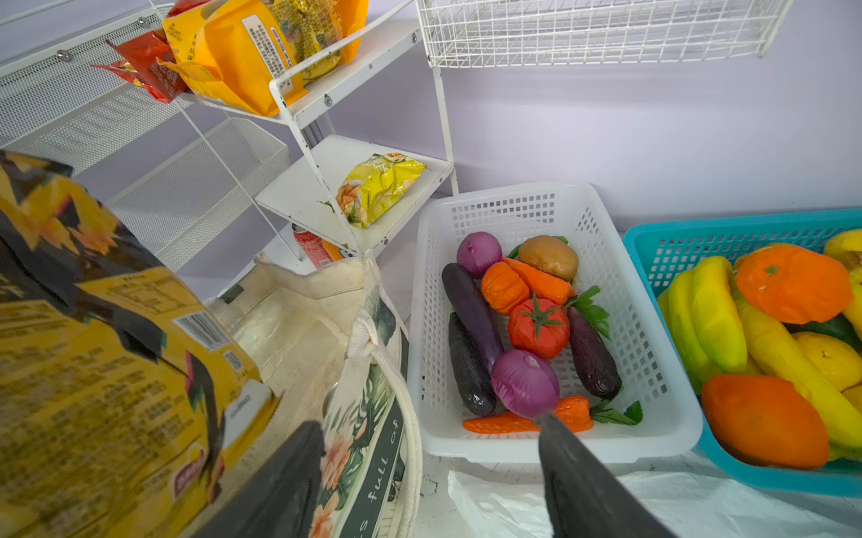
Measured from the gripper's fingertips, the farther of the teal basket located at (669, 247) and the eggplant located at (471, 374) is the teal basket.
Horizontal move in the image needed to bring the purple onion located at (525, 382) to the teal basket located at (669, 247): right.
Carrying the tomato located at (537, 318) to the teal basket located at (669, 247) means a horizontal move to the right in the frame.
Vertical direction in the photo, the purple onion located at (525, 382) to the teal basket located at (669, 247): up.
